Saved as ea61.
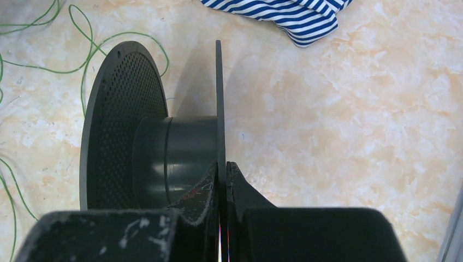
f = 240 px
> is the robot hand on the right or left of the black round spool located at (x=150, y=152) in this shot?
right
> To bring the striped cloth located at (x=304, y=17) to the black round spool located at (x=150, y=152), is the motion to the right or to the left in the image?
left
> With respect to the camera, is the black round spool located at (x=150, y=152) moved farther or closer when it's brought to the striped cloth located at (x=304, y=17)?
farther
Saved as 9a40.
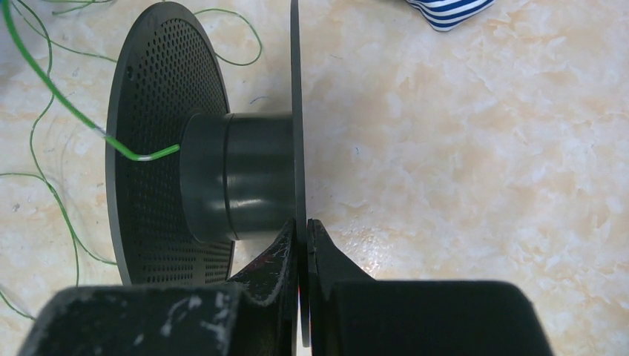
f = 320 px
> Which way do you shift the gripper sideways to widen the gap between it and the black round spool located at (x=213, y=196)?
right
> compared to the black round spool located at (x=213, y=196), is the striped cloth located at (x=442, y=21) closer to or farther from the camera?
farther
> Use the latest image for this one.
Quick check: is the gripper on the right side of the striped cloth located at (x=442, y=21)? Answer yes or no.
no
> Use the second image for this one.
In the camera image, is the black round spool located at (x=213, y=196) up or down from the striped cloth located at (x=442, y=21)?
down
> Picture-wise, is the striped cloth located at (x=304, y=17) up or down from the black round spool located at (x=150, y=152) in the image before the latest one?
up
